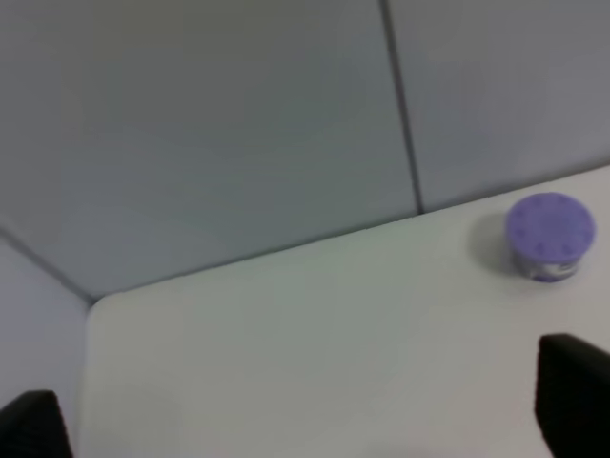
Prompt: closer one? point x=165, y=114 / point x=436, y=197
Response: Point x=165, y=114

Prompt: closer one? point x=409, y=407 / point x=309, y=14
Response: Point x=309, y=14

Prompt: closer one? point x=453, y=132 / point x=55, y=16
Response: Point x=55, y=16

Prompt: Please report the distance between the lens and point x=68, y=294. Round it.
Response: ~66 centimetres

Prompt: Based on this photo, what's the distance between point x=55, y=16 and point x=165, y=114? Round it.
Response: ~11 centimetres

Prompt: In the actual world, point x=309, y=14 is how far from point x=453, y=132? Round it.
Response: ~20 centimetres

